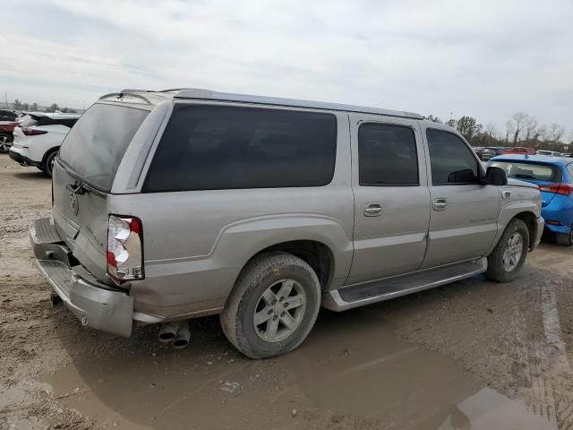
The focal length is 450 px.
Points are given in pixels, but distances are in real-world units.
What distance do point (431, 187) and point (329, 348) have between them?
5.95 ft

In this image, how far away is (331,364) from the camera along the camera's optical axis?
136 inches

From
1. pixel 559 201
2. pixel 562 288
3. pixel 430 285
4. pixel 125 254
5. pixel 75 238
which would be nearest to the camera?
pixel 125 254

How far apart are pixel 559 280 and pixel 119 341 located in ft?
17.9

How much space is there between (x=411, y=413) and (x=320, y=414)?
616 millimetres

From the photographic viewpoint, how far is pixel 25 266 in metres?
4.84

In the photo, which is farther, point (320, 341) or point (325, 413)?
point (320, 341)

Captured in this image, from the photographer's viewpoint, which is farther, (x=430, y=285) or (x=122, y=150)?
(x=430, y=285)

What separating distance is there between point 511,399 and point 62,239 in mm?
3588

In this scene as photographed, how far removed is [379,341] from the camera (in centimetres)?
388

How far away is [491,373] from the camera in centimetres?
349

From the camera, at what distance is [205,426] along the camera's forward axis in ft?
8.77

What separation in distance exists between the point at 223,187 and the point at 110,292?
0.96 metres

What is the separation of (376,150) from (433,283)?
4.92ft

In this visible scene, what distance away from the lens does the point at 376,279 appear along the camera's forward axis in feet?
13.5

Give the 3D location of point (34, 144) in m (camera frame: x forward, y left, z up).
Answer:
(10.81, 6.07, 1.69)

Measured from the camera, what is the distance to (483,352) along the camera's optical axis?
381cm

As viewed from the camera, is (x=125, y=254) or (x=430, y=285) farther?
(x=430, y=285)

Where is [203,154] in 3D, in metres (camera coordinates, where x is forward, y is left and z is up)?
(2.95, 0.54, 0.40)

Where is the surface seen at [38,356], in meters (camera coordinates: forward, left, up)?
(3.22, 1.78, -1.01)

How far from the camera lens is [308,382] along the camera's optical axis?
126 inches

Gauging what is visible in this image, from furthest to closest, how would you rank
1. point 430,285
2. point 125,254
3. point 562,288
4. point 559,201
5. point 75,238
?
point 559,201 → point 562,288 → point 430,285 → point 75,238 → point 125,254

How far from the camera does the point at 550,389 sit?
11.0ft
